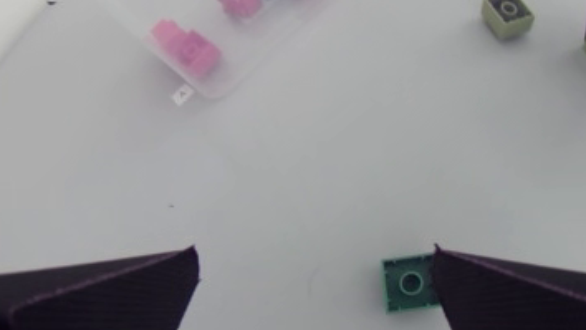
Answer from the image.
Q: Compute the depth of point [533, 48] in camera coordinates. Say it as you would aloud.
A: Twenty-four centimetres
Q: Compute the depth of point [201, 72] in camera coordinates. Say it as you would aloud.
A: Twenty-eight centimetres
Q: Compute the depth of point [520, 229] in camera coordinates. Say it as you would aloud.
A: Twenty-one centimetres
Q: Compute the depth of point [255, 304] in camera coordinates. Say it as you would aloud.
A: Twenty-three centimetres
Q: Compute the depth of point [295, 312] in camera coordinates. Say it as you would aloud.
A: Twenty-three centimetres
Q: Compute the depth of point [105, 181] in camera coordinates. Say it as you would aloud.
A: Thirty centimetres
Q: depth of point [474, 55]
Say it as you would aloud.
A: Twenty-five centimetres
